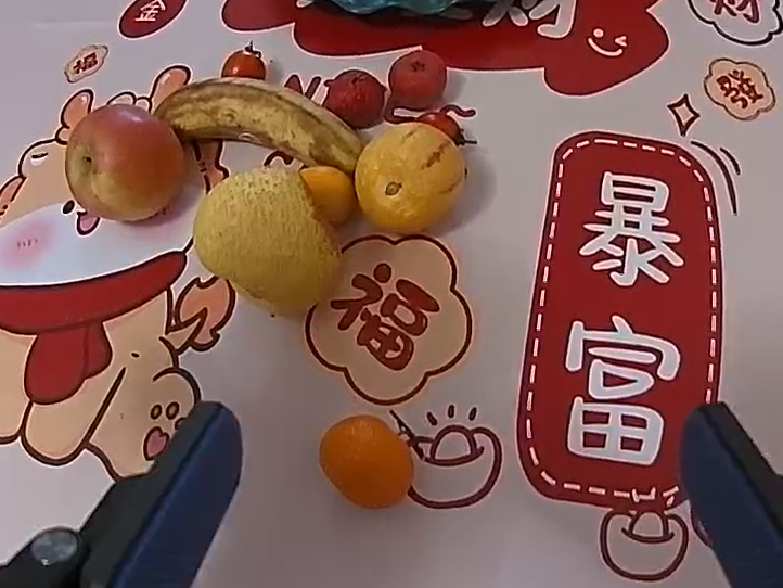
If the yellow pear at [269, 239] rolls and bumps the yellow-orange fruit at [410, 176], does the yellow-orange fruit at [410, 176] get pushed left or right as the camera sees it?
right
Panning a tight window horizontally from the yellow pear at [269, 239] toward the red apple at [125, 163]: is that a pan to the left or right?
left
If this photo were flipped upside down, would the spotted banana at [264, 119] appear below the yellow pear at [269, 239]?
yes
Which half of the picture (left or right) would you mask so that the red apple at [125, 163] stays visible?
right
Suppose two copies of the spotted banana at [264, 119] slid sideways at the same speed in opposite directions. Which way, left or right, is the one that exits the photo last going?
right
